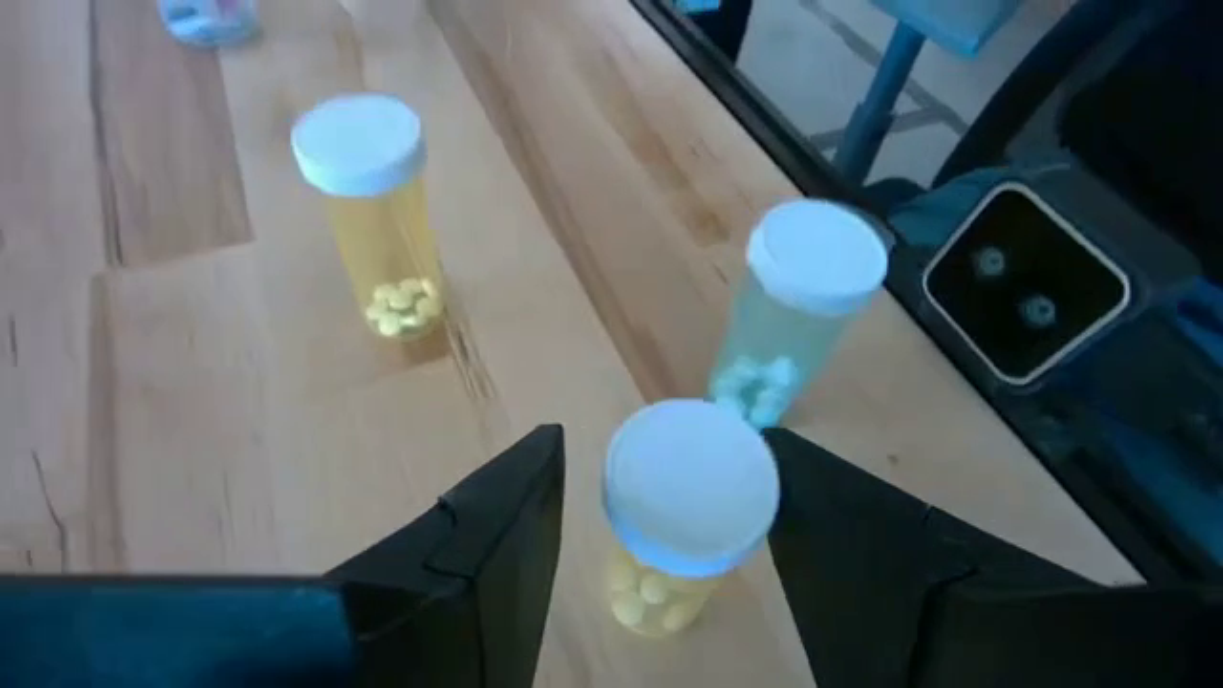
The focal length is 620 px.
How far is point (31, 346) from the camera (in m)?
0.16
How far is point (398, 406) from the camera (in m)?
0.16
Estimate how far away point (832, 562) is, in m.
0.08
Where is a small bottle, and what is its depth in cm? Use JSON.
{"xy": [358, 136], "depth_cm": 13.1}
